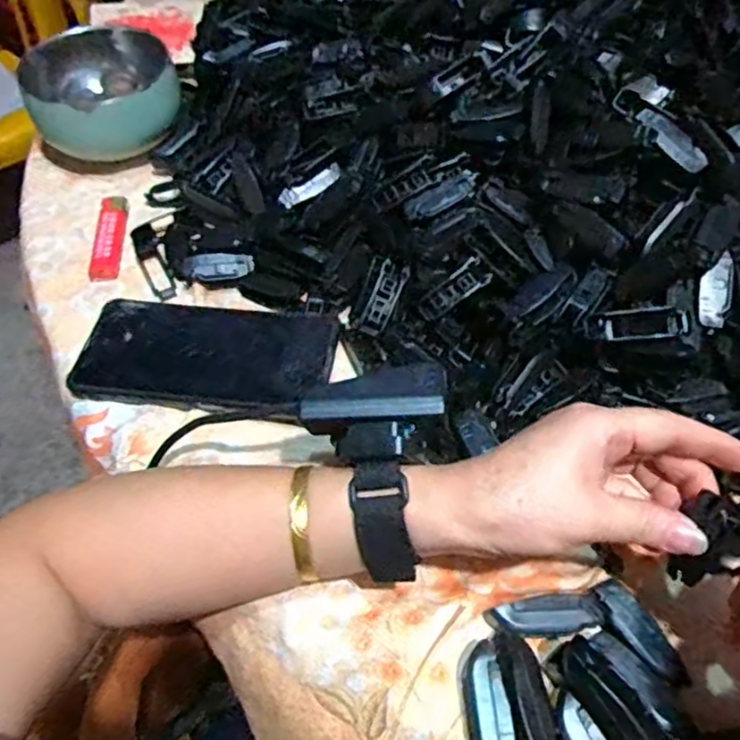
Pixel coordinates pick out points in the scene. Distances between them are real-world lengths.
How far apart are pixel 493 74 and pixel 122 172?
0.306 meters

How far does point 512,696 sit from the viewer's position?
0.297 m

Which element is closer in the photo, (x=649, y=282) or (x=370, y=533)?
(x=370, y=533)

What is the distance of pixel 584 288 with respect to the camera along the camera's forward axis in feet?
1.272

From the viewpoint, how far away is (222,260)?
17.27 inches

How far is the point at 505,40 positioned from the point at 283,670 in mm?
408

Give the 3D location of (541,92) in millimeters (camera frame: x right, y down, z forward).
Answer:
(107, -174, 404)

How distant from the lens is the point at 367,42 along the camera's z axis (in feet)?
1.551

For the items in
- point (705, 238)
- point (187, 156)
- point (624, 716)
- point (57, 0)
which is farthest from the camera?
point (57, 0)

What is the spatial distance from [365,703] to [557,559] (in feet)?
0.408

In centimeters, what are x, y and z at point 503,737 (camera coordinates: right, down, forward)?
(5.9, 16.3, 28.8)

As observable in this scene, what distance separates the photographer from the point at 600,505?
10.85 inches

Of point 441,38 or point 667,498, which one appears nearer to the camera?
point 667,498

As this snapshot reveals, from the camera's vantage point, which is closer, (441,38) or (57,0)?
(441,38)

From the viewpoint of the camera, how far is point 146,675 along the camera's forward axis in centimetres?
44.1

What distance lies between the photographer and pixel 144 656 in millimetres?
451

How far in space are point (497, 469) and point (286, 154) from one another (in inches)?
11.89

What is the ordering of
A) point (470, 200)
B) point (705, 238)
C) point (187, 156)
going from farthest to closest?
point (187, 156) > point (470, 200) > point (705, 238)

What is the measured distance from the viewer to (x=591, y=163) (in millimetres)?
386

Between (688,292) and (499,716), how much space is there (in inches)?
9.66

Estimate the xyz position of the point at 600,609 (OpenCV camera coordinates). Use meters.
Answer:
(0.114, 0.119, 0.323)

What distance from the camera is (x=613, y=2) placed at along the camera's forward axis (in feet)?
1.344

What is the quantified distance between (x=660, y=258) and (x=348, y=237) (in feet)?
0.636
